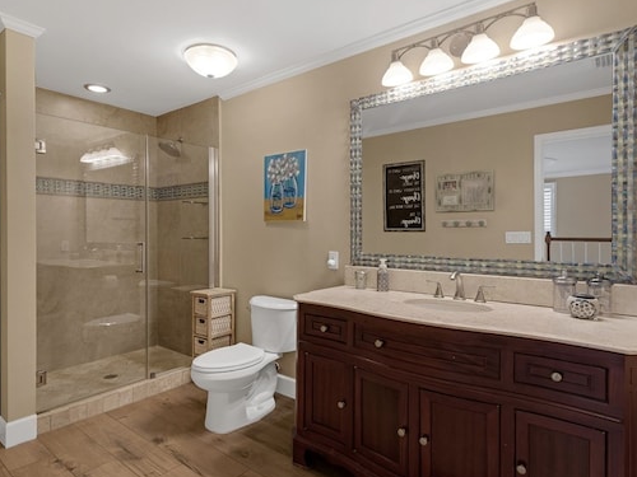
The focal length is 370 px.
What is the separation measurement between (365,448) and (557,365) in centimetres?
94

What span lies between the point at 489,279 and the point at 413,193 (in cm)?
64

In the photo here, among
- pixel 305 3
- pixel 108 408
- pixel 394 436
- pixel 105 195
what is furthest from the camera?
pixel 105 195

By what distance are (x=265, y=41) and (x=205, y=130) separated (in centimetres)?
128

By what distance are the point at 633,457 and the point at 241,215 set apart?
8.98 ft

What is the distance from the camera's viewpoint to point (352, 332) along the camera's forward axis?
6.10 feet

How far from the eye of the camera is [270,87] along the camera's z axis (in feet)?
9.83

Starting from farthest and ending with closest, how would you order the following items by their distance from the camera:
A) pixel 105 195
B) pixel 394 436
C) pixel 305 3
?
pixel 105 195 → pixel 305 3 → pixel 394 436

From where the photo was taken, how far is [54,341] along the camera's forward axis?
292 cm

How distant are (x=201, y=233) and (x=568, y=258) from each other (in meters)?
2.74

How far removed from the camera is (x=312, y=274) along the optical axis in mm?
2784

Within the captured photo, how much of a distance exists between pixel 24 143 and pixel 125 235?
1203 millimetres

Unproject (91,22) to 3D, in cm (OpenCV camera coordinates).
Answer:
(-136, -129, 213)

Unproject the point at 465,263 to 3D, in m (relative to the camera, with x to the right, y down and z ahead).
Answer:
(0.81, 0.14, 2.13)

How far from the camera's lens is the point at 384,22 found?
2251 millimetres

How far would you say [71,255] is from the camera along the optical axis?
292cm

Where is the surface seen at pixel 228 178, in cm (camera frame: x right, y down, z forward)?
(-81, -54, 331)

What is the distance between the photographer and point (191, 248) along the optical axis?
3437 millimetres

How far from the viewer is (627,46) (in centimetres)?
172

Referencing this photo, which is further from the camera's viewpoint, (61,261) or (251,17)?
(61,261)

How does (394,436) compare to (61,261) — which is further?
(61,261)

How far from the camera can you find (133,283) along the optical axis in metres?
3.21

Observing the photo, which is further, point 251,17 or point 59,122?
point 59,122
